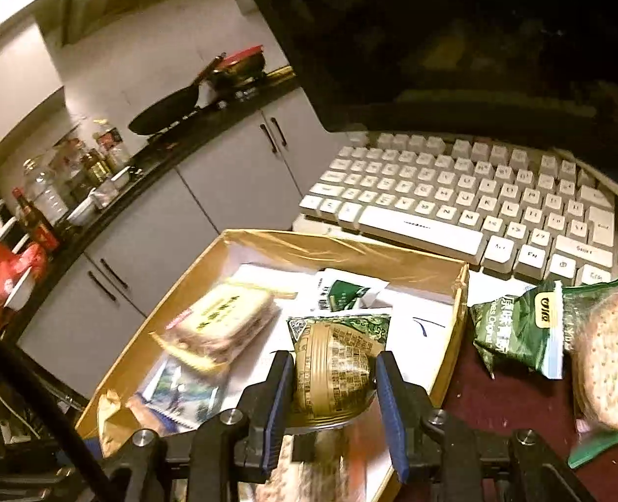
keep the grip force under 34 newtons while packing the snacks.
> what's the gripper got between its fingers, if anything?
it's holding a small green and gold wrapped packet.
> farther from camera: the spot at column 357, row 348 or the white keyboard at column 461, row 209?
the white keyboard at column 461, row 209
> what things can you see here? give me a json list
["gripper", "gold-lined box", "snack packets", "keyboard", "dark screen", "frying pan", "bottles", "grey cabinets", "dark countertop"]
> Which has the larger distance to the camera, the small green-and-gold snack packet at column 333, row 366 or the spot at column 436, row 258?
the spot at column 436, row 258
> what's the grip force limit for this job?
the grip force should stay under 34 newtons.
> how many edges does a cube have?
12 edges
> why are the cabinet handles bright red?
they aren't red, the cabinet handles are black.
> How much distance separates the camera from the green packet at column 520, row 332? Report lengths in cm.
approx. 12.8 cm
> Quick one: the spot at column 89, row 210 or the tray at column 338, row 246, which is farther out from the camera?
the spot at column 89, row 210
